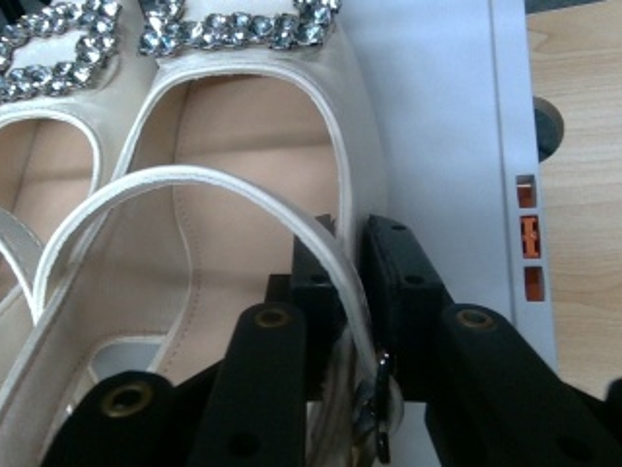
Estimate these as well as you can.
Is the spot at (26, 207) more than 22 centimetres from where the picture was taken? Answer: No.
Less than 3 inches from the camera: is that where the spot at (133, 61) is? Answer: No.
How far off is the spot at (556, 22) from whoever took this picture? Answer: About 28.8 centimetres.
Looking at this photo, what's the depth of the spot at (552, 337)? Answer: About 11.5 centimetres.
